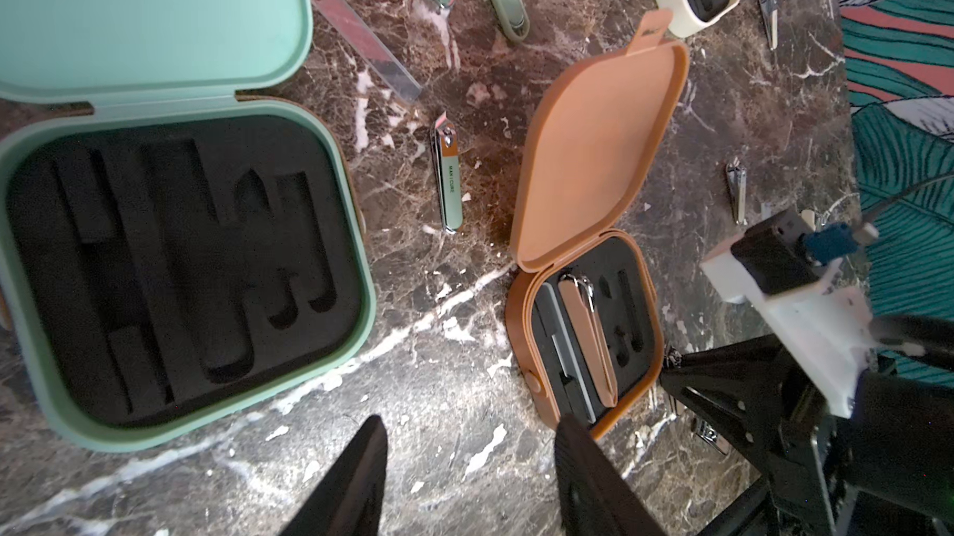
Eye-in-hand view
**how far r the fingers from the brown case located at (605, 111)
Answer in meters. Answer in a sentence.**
The brown case located at (605, 111) is located 0.139m from the end effector's fingertips.

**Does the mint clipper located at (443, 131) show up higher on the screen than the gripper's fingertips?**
Yes.

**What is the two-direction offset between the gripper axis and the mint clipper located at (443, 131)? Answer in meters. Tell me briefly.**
Move the gripper 0.013m to the left and 0.048m up.

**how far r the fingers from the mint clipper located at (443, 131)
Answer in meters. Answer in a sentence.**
The mint clipper located at (443, 131) is located 0.138m from the end effector's fingertips.

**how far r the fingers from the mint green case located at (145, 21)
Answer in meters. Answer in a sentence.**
The mint green case located at (145, 21) is located 0.158m from the end effector's fingertips.

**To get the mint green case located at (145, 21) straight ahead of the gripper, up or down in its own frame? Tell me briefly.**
It's up in the gripper's frame.

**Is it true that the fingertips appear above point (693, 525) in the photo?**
Yes.

